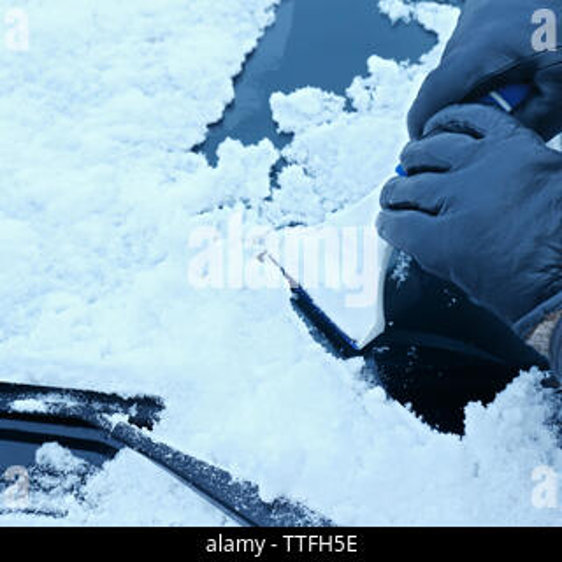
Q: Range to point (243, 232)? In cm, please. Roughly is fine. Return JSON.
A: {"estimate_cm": 63}
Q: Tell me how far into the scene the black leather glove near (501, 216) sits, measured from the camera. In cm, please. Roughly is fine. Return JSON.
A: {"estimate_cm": 56}
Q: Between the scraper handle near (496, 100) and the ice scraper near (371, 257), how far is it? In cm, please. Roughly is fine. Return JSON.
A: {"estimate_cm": 14}
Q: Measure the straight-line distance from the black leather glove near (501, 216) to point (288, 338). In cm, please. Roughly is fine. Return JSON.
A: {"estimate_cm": 16}
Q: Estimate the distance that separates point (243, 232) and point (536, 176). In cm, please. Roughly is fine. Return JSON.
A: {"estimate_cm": 20}
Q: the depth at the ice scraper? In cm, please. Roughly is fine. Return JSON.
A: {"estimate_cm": 62}
